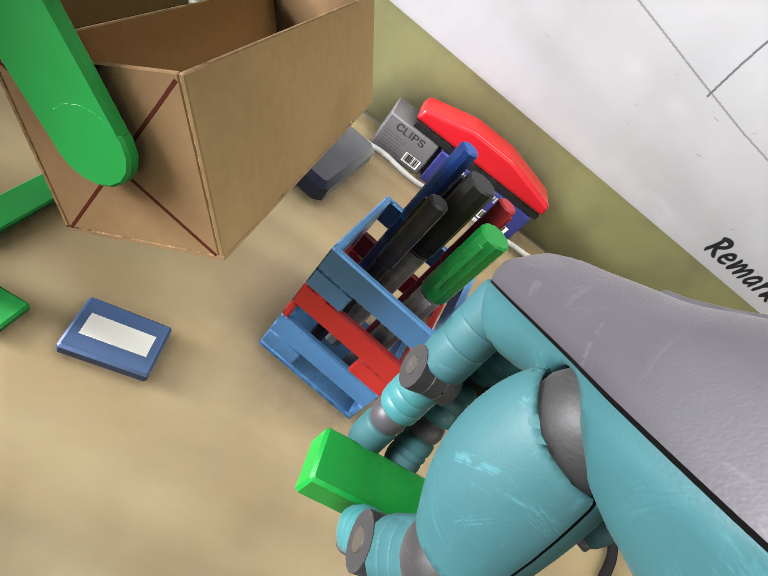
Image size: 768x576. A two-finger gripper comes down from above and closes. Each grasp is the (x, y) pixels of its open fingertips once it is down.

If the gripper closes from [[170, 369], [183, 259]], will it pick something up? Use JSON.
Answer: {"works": false, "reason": "slips"}

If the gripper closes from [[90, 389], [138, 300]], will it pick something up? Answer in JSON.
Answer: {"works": true}

